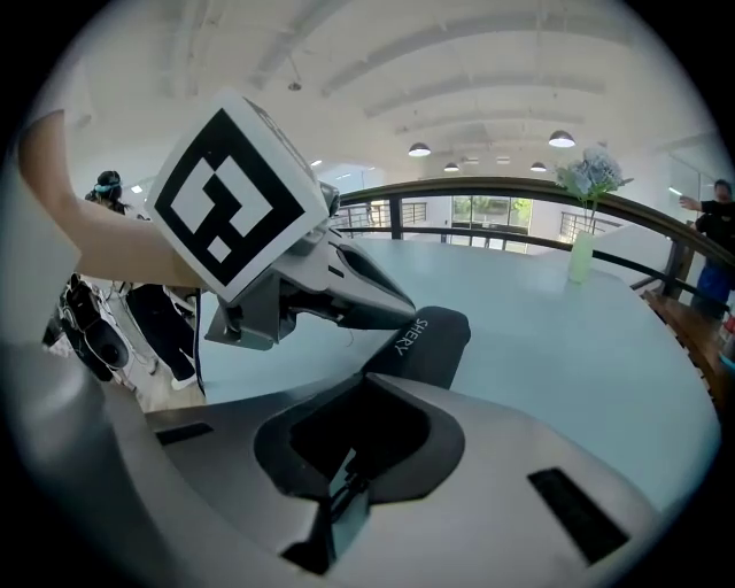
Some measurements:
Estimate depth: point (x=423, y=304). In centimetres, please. About 28.5 centimetres from the camera.
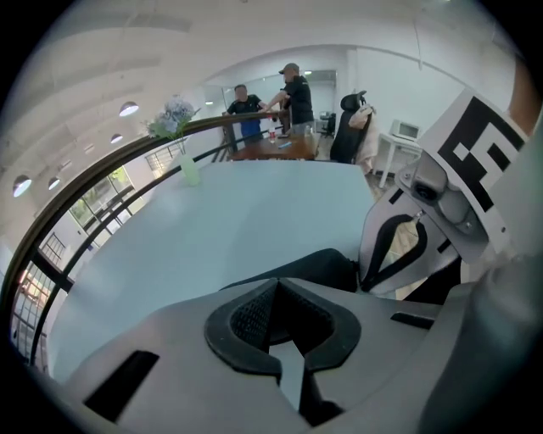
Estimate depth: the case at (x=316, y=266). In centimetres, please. About 12.4 centimetres from the camera.
